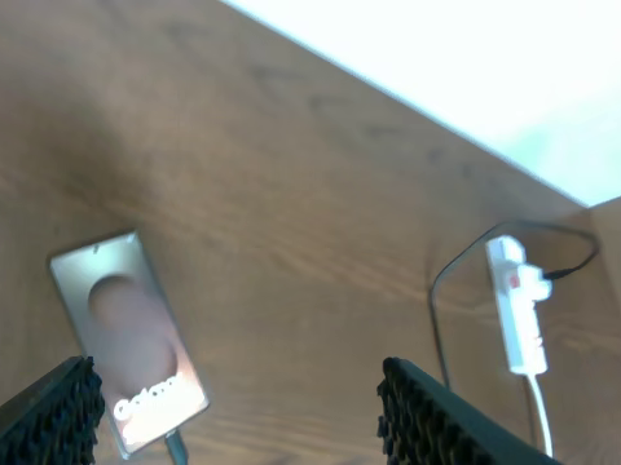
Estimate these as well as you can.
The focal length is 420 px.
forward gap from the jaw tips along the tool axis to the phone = 202 mm
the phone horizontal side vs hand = left
